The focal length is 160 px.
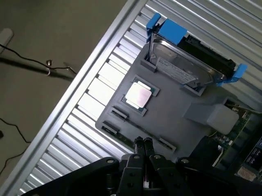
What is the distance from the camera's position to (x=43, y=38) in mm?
1252

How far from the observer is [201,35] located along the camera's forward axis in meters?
0.33

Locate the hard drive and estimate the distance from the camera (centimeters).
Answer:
(179, 67), 22.2 centimeters

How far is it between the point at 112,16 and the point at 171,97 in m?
1.09

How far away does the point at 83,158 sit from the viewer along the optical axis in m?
0.34

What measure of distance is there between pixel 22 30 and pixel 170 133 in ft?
4.88

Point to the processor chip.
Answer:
(139,95)

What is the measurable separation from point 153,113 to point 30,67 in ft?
1.20

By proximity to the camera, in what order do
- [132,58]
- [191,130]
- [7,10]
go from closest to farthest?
1. [191,130]
2. [132,58]
3. [7,10]

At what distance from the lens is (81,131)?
0.34 meters

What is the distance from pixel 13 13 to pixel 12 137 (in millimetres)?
1008

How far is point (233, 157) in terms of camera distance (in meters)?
0.32

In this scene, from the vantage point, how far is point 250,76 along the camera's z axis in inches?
12.59

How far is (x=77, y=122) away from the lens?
34.6cm

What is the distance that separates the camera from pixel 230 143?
241 mm

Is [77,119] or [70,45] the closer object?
[77,119]

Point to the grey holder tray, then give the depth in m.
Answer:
(176, 118), 0.319 m

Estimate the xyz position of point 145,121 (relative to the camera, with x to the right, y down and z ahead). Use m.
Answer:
(0.030, 0.043, 0.322)

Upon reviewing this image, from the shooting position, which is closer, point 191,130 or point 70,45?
point 191,130

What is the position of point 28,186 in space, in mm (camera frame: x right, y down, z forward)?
(-224, 190, 348)
